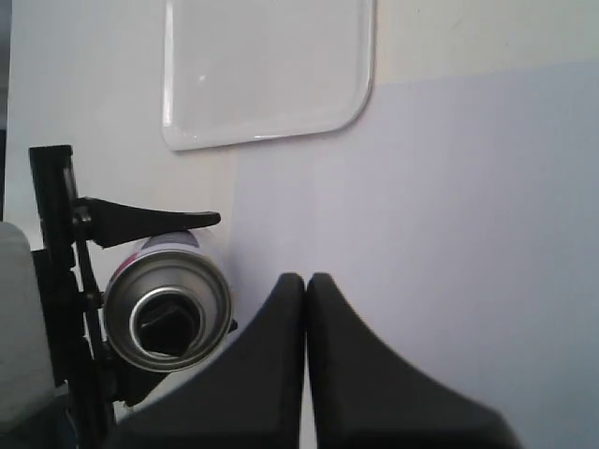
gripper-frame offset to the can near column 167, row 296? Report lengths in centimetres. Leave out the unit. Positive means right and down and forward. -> (-6.7, 5.2, 10.3)
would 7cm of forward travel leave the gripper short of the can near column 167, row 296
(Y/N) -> Y
